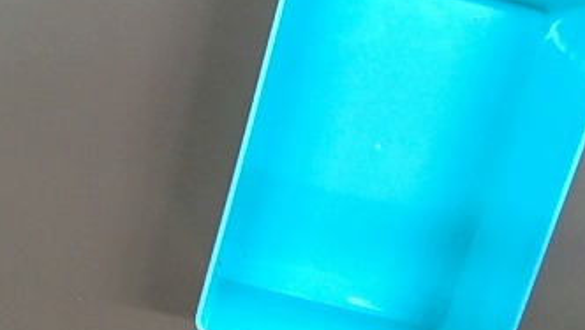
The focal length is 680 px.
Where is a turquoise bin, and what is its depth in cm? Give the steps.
Location: (432, 78)
Edges: (249, 119), (562, 202)
Apparent size = sqrt((562 - 249)**2 + (202 - 119)**2) = 324 px
Actual size ~ 25.0 cm
Depth = focal length * actual size / apparent size = 680 * 25.0 / 324 = 52.5 cm
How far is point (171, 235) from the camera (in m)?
0.611
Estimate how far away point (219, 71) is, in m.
0.580
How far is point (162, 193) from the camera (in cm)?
60.3
